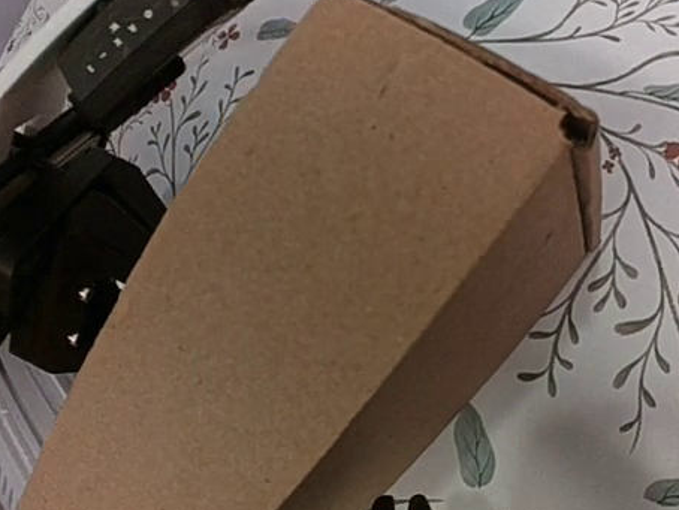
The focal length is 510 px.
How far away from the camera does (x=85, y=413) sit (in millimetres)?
94

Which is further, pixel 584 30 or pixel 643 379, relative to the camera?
pixel 584 30

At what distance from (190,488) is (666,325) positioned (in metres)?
0.128

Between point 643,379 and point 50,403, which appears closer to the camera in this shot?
point 643,379

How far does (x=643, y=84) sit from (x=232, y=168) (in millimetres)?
133

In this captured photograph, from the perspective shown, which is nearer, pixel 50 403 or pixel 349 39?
pixel 349 39

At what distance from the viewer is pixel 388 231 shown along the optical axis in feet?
0.233

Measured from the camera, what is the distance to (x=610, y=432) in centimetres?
12.5

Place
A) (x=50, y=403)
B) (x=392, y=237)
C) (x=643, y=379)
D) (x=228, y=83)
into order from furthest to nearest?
1. (x=50, y=403)
2. (x=228, y=83)
3. (x=643, y=379)
4. (x=392, y=237)

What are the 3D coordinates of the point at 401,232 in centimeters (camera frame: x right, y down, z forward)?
(0.9, -0.3, 7.0)

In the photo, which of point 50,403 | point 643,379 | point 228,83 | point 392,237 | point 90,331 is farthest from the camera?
point 50,403

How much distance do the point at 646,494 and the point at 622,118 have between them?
0.115 m

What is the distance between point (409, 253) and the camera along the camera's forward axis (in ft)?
0.227

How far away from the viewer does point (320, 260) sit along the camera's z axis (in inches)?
2.95

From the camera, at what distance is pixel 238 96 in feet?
0.738

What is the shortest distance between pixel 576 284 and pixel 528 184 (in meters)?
0.090

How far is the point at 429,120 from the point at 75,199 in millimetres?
109

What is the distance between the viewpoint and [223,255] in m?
0.083

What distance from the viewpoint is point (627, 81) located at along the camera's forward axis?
141 millimetres

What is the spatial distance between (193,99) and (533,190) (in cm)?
21.5

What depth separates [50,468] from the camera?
0.320 ft

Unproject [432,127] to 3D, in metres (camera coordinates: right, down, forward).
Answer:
(0.013, -0.018, 0.070)

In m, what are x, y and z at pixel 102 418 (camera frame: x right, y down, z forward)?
(-0.048, 0.032, 0.092)
